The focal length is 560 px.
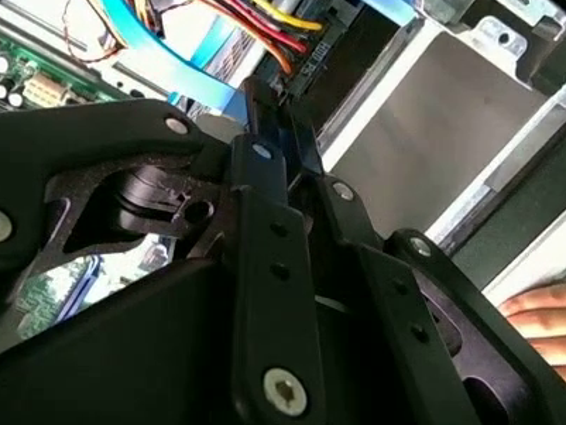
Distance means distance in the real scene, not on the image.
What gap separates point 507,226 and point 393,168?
97 mm

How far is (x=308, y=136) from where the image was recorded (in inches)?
5.71

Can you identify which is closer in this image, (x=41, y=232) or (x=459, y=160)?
(x=41, y=232)

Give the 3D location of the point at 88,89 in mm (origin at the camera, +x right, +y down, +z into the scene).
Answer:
(-109, -69, 301)

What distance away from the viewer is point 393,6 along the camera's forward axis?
150 mm

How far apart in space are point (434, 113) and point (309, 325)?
20.0 cm

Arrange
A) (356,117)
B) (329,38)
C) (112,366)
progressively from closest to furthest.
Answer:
(112,366) → (329,38) → (356,117)

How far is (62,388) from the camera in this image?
6.1 cm

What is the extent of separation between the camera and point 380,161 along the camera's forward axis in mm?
286

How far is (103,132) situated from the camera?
3.77 inches

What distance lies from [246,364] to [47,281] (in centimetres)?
33.9

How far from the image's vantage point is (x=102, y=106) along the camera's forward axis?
0.335 ft

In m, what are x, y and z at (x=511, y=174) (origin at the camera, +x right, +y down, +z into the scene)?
(0.069, -0.012, 0.175)

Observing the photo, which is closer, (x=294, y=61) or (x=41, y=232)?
(x=41, y=232)

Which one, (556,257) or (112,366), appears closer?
(112,366)

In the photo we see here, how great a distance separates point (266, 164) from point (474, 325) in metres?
0.05

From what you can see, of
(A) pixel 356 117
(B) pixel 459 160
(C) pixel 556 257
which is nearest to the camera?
(A) pixel 356 117

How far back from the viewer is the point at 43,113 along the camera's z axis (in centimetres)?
9.1

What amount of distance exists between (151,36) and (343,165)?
0.19m

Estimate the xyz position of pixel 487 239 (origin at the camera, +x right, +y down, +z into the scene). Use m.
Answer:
(0.064, 0.008, 0.182)

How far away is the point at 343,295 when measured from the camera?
10.3 centimetres

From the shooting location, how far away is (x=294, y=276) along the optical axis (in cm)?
8.6

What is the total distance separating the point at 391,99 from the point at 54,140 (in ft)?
0.80
